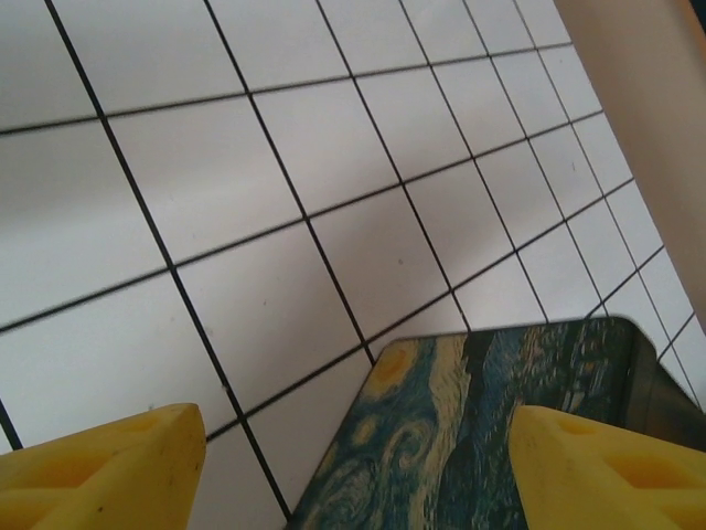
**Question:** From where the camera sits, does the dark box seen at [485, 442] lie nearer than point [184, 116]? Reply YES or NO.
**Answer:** YES.

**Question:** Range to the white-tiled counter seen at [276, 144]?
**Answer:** 31.8 centimetres.

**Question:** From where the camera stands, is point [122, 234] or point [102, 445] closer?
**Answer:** Point [102, 445].

